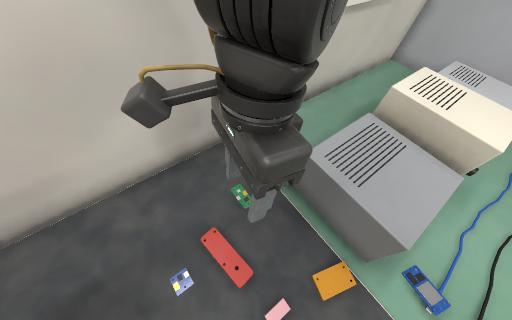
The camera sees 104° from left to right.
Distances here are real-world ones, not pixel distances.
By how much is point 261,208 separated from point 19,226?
0.387 metres

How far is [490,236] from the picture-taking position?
0.374 metres

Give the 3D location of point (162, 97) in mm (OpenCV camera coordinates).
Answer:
(-65, -44, 141)

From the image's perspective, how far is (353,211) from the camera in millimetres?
291

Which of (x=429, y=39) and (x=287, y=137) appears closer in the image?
(x=287, y=137)

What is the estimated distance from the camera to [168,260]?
309mm

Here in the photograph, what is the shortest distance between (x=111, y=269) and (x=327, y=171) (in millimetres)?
350

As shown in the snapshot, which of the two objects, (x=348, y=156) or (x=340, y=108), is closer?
(x=348, y=156)

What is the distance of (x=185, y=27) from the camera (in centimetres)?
26.1

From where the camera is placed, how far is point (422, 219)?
0.268 m

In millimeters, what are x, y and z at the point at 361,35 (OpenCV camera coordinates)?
(280, -330, 535)

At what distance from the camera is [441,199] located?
0.947 feet

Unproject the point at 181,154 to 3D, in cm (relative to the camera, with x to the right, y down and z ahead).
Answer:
(-15.7, -1.2, 42.5)

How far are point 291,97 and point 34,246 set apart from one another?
1.416ft

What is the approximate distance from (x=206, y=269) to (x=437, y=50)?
921 millimetres

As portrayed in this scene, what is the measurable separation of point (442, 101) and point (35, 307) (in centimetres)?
67.9

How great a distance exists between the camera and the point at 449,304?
0.296 m

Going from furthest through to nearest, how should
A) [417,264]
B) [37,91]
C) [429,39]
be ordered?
[429,39]
[417,264]
[37,91]

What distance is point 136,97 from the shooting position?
129 millimetres

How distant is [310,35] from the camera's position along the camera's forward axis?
0.308 feet

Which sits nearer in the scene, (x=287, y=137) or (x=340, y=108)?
(x=287, y=137)

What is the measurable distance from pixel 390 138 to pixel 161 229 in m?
0.421

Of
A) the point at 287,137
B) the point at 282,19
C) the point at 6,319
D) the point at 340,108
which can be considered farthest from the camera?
the point at 340,108
